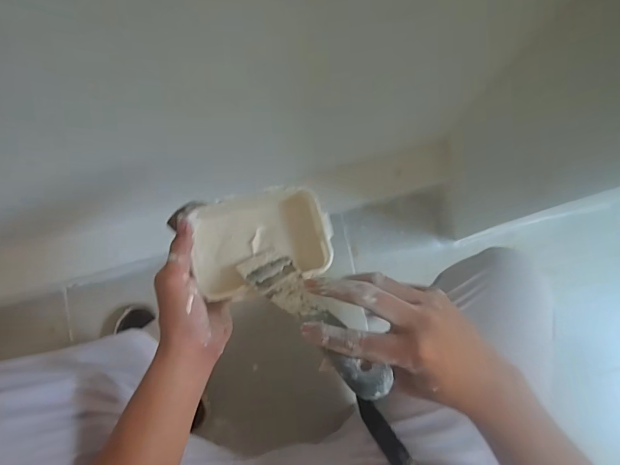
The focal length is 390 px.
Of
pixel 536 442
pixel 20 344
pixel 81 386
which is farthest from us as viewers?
pixel 20 344

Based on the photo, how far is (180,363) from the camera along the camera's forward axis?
35.8cm

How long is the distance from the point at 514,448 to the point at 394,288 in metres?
0.167

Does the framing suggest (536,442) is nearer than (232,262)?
Yes

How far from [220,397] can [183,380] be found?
1.908ft

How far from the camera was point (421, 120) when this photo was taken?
83.3 cm

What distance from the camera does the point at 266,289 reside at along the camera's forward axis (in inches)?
14.85

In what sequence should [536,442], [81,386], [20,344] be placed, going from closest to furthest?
[536,442], [81,386], [20,344]

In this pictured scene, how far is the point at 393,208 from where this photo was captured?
87.2 centimetres

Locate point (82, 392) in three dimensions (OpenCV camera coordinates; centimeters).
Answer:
(-23.1, 16.2, 40.0)

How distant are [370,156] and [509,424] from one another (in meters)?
0.622

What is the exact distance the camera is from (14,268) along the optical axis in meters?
0.762

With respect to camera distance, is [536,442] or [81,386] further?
[81,386]

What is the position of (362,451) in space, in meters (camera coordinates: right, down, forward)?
(0.061, 0.254, 0.457)

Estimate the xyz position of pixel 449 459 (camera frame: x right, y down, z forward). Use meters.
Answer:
(0.154, 0.252, 0.436)

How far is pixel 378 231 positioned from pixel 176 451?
2.013 ft

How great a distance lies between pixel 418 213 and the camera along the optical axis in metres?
0.871

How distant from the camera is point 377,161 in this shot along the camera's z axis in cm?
85.5

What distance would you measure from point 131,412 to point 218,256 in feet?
0.540

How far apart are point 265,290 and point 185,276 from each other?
0.245 feet

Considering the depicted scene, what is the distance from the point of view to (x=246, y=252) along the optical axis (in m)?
0.430

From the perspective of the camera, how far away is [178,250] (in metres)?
0.370

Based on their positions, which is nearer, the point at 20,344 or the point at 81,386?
the point at 81,386
